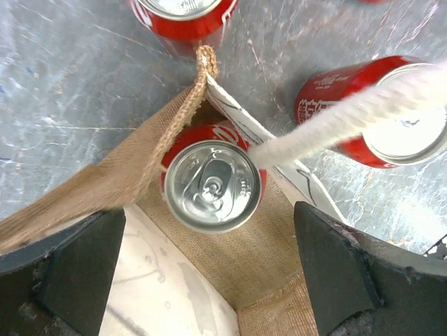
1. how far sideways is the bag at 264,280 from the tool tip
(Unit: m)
0.056 to the right
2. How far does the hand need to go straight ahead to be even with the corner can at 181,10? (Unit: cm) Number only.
6.8
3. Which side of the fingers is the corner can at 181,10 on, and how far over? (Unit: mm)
12 to the left
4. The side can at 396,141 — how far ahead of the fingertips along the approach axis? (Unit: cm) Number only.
3.1
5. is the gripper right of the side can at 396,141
no
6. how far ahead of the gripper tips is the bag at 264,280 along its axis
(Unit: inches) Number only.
0.9
